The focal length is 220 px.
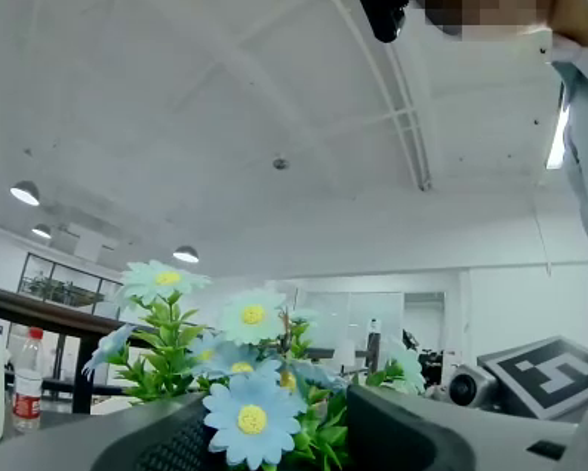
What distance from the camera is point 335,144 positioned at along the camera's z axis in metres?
2.96

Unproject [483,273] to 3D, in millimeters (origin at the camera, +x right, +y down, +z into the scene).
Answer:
(2505, 394, 2413)

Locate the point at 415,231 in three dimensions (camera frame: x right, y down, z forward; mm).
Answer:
(1734, -98, 3011)

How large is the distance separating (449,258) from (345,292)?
2.77 m

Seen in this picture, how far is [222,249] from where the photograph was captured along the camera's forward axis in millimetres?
5042

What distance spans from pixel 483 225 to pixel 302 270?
2.82 m

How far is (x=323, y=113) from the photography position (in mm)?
2577

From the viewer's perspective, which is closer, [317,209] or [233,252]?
[317,209]

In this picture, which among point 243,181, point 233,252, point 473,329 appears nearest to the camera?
point 473,329

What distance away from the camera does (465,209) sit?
2.71 metres

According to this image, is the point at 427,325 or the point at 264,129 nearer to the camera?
the point at 264,129

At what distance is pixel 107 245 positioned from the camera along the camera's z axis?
185.88 inches

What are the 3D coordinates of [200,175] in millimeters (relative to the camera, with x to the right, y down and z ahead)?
(-1628, -1097, 3820)

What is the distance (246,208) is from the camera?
4557mm

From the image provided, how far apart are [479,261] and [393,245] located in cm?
119.0

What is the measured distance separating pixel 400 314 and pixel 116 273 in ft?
23.45

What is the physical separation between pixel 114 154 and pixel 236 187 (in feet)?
7.44

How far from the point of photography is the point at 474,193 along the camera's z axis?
2697mm

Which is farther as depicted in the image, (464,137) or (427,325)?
(427,325)

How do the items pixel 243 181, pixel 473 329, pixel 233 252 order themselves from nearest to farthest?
pixel 473 329 → pixel 243 181 → pixel 233 252

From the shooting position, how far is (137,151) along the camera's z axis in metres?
3.30

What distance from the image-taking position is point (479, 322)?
7.366ft

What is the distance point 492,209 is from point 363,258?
1970mm
